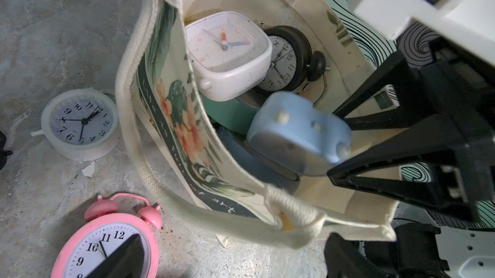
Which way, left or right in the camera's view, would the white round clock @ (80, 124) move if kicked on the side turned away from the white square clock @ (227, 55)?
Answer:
Right.
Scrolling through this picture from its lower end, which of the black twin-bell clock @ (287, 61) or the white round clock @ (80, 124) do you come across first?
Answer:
The white round clock.
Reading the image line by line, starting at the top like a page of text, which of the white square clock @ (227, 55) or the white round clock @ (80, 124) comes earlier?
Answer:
The white square clock.
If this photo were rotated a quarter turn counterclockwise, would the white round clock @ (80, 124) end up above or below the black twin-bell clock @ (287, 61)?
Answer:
Below.
